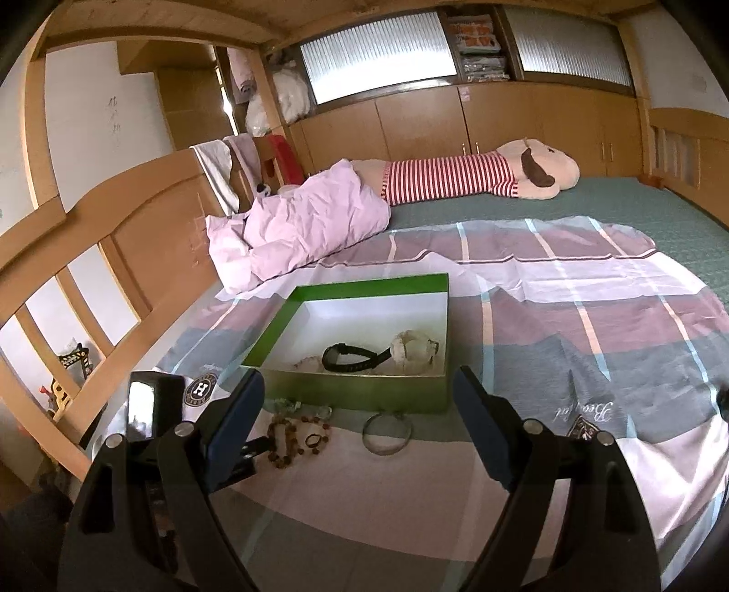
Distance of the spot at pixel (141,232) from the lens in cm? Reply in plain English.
Depth: 54.5 centimeters.
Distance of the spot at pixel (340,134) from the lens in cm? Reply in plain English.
Depth: 116.9 centimeters.
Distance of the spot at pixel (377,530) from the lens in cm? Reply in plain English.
Depth: 20.0 centimeters.
